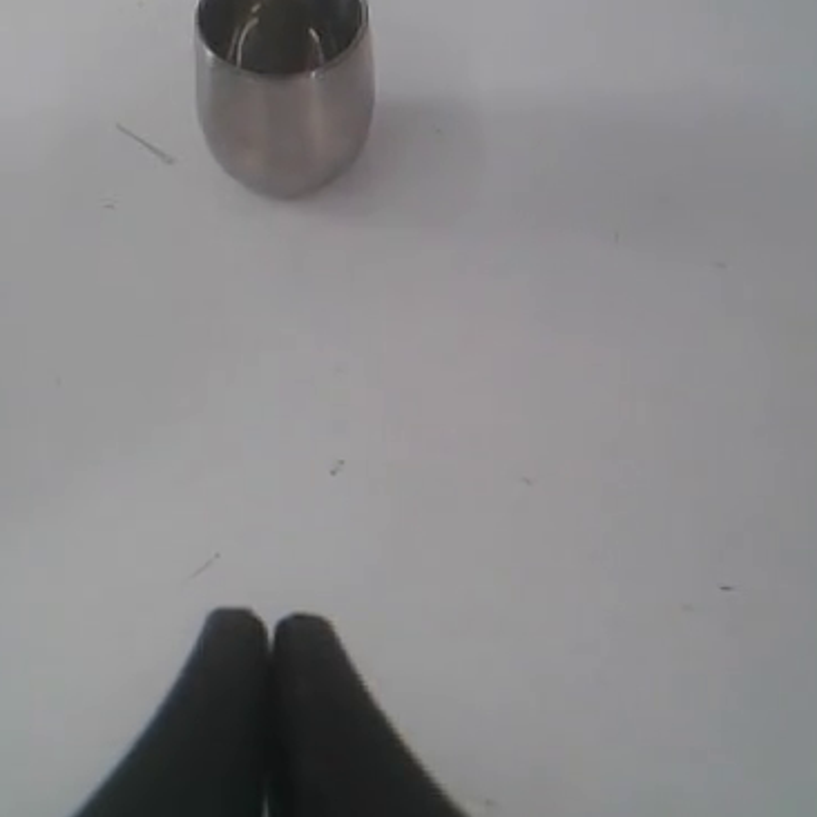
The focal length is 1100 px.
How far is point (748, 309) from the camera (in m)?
0.432
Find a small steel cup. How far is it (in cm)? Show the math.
Location: (282, 23)
Endpoints: (197, 77), (373, 77)
Span in pixels = 373 - 197 = 176 px
True span: about 6.9 cm
Distance = focal length * true span / span in pixels = 1100 * 6.9 / 176 = 43.1 cm
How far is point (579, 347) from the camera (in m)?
0.430
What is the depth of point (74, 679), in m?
0.381
